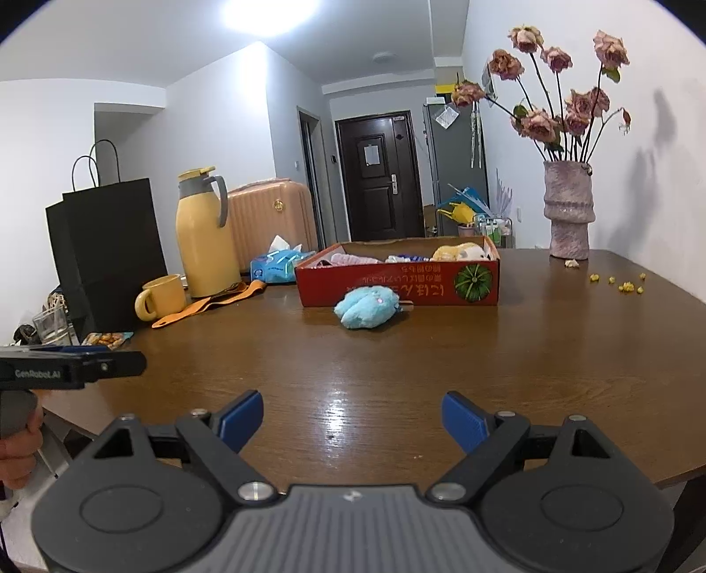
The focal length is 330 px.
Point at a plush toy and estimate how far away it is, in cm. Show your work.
Position in the image: (366, 307)
Edge pixels: (334, 310), (399, 305)
Span in the image = √((399 - 334)² + (310 - 305)²) = 65 px
True span ≈ 9.1 cm
Depth = focal length × true span / span in the image = 330 × 9.1 / 65 = 46.2 cm
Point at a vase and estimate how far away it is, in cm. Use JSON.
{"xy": [567, 180], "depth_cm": 58.1}
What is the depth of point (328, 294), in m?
0.532
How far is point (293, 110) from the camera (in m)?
3.150
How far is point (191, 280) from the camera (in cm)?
72.2
